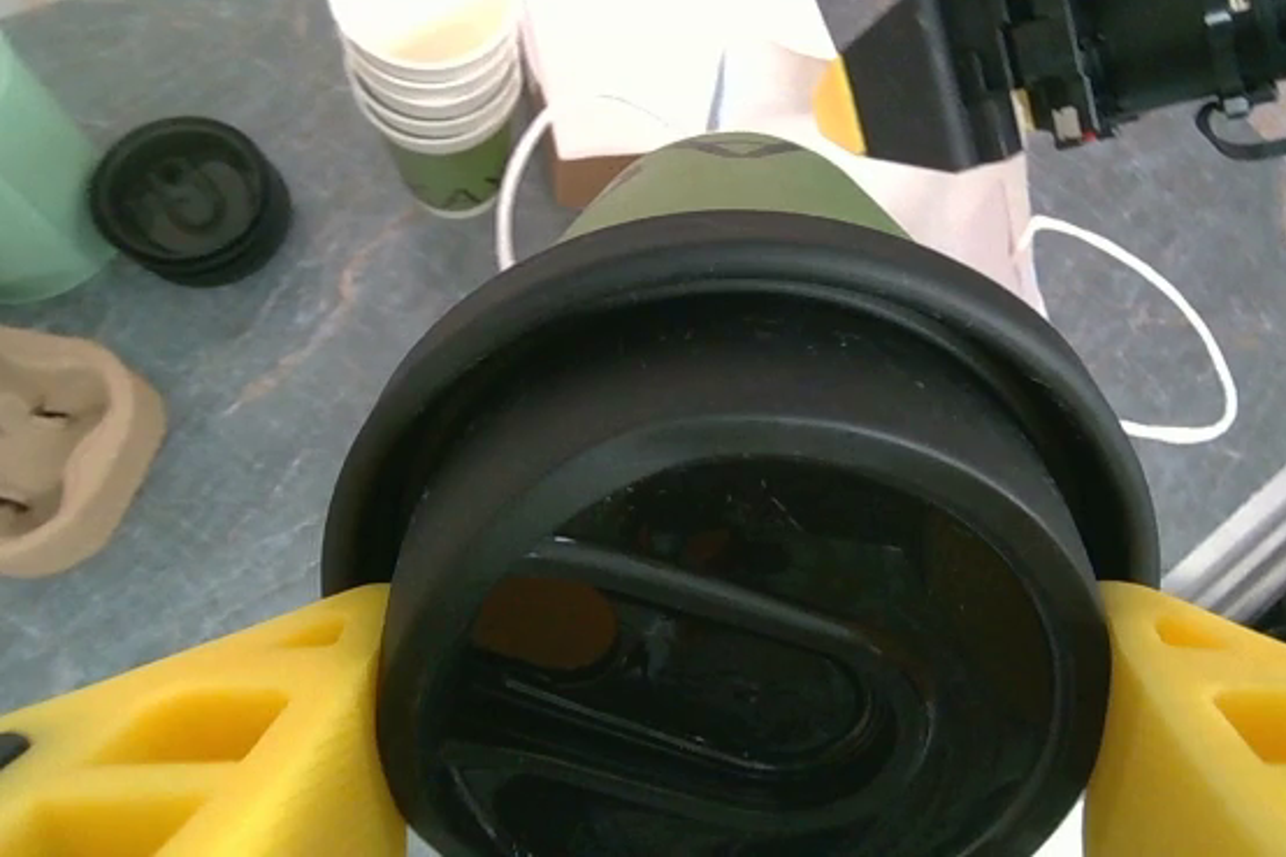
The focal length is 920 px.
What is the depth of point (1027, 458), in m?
0.08
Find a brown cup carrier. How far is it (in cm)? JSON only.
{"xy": [80, 421], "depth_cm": 44.7}
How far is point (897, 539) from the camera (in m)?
0.08
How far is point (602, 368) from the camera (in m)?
0.08
